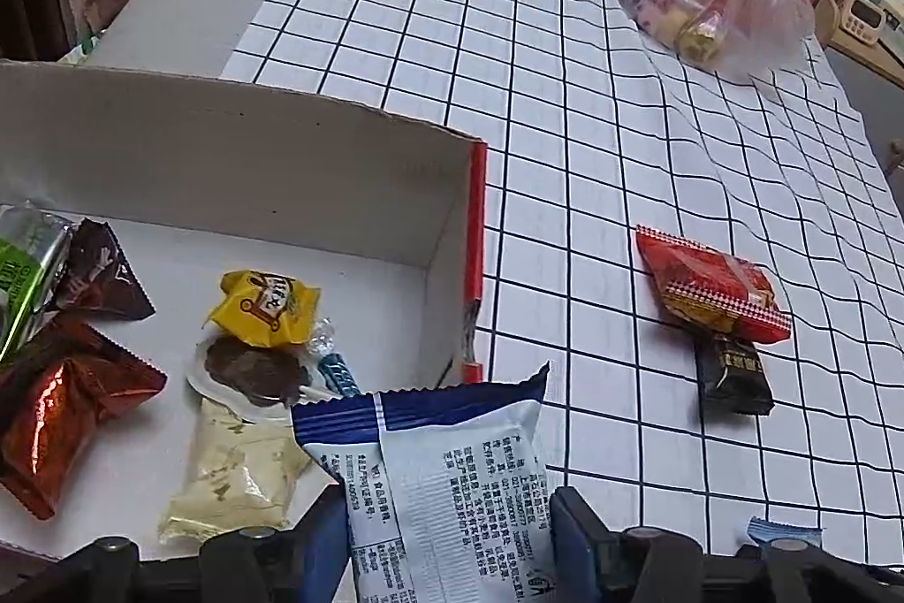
Q1. Which way should the wrist shift in the image, left or right, to go from hovering above the dark brown wrapper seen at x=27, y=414 to hovering above the orange foil snack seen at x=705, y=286?
[1] right [2] left
A1. 1

Q2. Drag the orange foil snack horizontally toward the nearest side edge of the frame. Which of its sides is at the front, left or right?
[1] left [2] right
A2. 2

Q3. Turning the picture a quarter turn counterclockwise, is the dark brown wrapper then above or below the yellow packet seen at x=263, y=309?
[1] below [2] above
A3. 1

Q4. Starting a slow downward pan at the top of the picture, which would a viewer see before the other: the orange foil snack or the dark brown wrapper?
[1] the orange foil snack [2] the dark brown wrapper
A4. 1

Q5. After flipping this image so left swaps with right, is the yellow packet seen at x=263, y=309 on the right or left?
[1] left [2] right
A5. 2

